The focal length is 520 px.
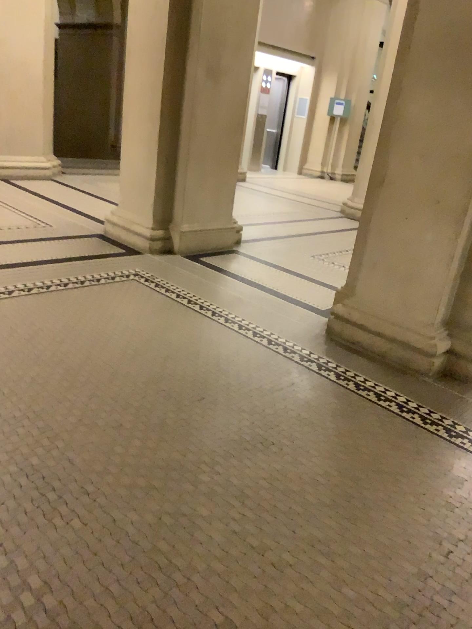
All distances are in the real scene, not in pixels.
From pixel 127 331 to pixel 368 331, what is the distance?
1444 mm

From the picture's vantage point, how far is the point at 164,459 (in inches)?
77.9

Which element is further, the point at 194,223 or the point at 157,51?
the point at 194,223

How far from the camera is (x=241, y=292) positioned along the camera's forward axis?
387 centimetres

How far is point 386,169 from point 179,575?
7.96ft

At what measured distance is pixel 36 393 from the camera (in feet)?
7.51

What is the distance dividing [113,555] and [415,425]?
5.02ft

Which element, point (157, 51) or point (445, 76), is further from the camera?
point (157, 51)

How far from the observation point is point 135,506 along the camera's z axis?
1.73 metres

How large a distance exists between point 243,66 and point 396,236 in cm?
245

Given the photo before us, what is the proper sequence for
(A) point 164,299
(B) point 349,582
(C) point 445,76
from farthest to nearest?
(A) point 164,299 → (C) point 445,76 → (B) point 349,582

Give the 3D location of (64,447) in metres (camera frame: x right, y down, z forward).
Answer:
(-0.64, 0.52, 1.96)

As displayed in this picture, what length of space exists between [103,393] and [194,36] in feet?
10.3

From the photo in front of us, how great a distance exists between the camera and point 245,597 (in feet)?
4.75

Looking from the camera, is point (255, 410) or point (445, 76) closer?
point (255, 410)

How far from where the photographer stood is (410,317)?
3.06 metres

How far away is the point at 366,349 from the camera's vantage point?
3193 mm

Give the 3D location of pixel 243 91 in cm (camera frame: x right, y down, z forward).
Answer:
(7, -194, 470)

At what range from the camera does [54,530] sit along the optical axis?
1594 millimetres

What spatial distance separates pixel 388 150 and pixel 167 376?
180 cm

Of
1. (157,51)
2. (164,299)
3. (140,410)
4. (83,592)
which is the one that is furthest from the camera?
(157,51)

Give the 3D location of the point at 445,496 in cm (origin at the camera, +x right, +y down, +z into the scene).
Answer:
(79, 71, 198)

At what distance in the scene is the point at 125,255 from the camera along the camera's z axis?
4426 mm
